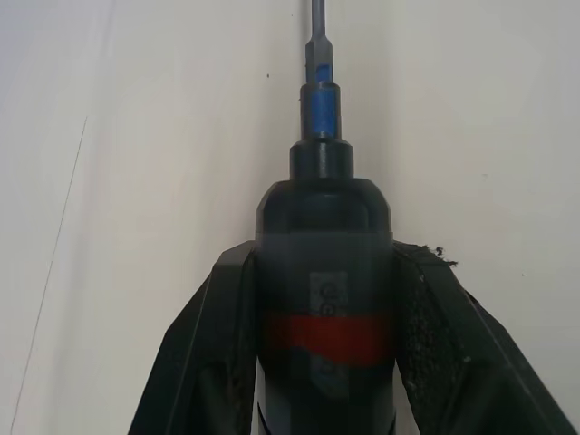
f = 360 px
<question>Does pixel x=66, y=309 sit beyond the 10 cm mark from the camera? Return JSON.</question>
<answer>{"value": true}</answer>
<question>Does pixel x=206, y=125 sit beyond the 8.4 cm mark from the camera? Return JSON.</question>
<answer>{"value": true}</answer>
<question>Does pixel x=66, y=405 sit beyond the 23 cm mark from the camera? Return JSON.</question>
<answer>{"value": false}</answer>
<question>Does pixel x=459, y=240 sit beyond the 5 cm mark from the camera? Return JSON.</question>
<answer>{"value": true}</answer>
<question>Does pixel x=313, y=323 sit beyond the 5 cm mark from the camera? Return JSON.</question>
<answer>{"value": true}</answer>
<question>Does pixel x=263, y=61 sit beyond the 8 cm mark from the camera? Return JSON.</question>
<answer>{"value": true}</answer>
